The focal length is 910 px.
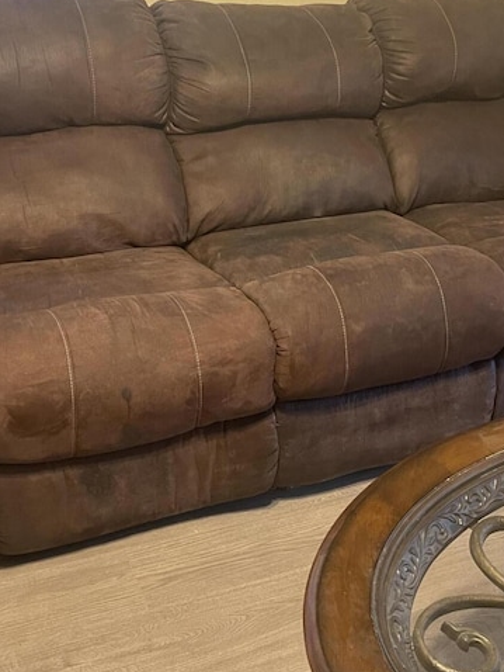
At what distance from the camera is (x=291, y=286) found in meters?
1.94

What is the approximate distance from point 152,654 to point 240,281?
0.82 m

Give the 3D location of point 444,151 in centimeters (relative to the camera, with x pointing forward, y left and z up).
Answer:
(260, -55, 53)

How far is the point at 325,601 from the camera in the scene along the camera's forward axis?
43.2 inches

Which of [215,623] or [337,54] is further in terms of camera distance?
[337,54]

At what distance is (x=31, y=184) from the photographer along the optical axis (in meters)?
2.19

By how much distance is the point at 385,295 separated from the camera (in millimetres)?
1952

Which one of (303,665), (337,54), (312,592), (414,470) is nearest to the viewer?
(312,592)

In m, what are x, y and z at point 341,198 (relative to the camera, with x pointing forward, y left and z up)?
(2.50, -0.25, 0.38)

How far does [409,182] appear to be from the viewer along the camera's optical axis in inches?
101

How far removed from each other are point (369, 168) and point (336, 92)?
0.23 meters

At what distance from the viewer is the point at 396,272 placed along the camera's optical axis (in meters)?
2.00

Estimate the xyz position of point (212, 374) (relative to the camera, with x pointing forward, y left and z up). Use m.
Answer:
(1.80, 0.08, -0.08)

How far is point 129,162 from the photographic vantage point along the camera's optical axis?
2.29m

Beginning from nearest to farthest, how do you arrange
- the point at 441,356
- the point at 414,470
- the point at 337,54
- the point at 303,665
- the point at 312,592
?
the point at 312,592
the point at 414,470
the point at 303,665
the point at 441,356
the point at 337,54

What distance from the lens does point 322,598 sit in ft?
3.62

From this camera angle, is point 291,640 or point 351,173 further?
point 351,173

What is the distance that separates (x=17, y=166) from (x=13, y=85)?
0.63ft

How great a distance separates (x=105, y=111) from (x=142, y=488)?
0.97 meters

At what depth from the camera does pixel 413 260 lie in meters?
2.05

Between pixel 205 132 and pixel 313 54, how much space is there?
14.6 inches

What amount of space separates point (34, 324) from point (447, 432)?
3.29 ft

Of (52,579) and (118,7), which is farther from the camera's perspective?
(118,7)
